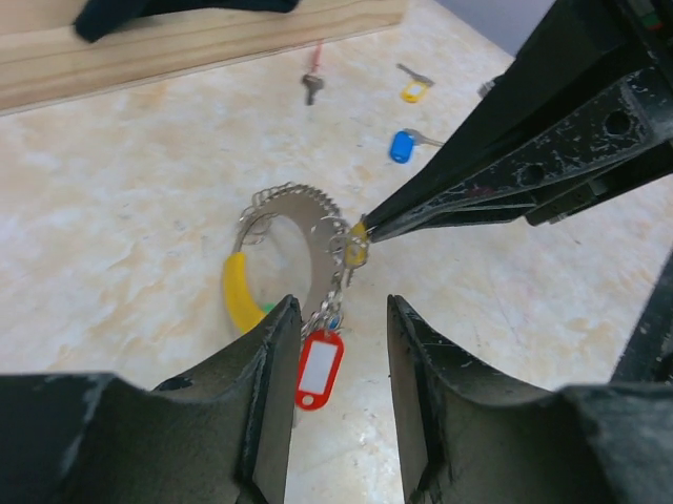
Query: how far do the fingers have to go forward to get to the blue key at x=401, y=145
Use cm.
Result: 27.6
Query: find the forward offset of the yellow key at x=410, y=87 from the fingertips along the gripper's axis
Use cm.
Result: 39.8
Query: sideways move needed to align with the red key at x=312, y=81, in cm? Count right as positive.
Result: -3.6
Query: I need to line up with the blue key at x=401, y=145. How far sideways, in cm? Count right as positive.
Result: 5.7
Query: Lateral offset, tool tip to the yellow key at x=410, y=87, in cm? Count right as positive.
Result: 7.9
